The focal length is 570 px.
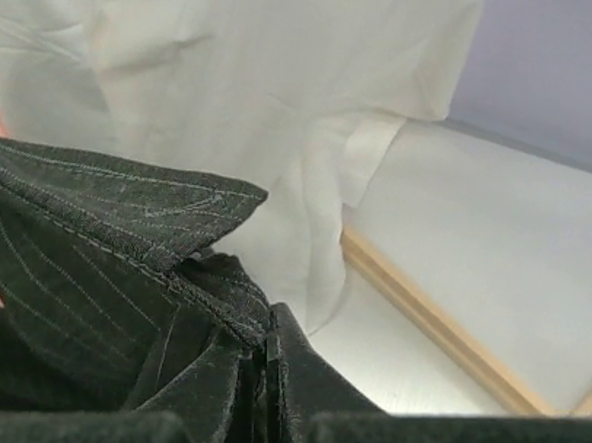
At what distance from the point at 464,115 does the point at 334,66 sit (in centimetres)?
35.6

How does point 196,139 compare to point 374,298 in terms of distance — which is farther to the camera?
point 374,298

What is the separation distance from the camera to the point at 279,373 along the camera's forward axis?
0.095m

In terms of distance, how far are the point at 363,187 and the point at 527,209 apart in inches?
8.66

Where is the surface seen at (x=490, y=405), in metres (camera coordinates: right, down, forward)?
(0.211, 0.201, 0.621)

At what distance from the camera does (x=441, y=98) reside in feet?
2.371

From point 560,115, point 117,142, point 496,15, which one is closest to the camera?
point 117,142

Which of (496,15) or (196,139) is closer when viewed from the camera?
(196,139)

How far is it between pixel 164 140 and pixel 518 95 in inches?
20.15

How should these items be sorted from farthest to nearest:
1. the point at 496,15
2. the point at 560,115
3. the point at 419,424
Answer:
the point at 560,115 > the point at 496,15 > the point at 419,424

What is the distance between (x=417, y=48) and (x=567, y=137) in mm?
339

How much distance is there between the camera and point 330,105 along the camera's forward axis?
0.637 metres

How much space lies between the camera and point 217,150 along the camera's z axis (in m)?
0.640

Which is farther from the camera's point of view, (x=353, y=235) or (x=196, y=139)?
(x=353, y=235)

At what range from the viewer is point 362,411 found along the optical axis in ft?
0.258

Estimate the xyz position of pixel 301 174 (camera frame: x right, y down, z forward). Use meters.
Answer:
(0.005, -0.057, 0.703)

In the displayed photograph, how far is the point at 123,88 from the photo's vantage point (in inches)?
18.39

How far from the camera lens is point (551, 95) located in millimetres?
791

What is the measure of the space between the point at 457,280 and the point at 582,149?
1.004ft

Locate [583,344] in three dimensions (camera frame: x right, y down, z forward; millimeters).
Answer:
(335, 144, 673)

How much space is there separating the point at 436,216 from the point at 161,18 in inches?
17.81

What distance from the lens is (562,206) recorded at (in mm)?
784

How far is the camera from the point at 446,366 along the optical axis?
0.641m
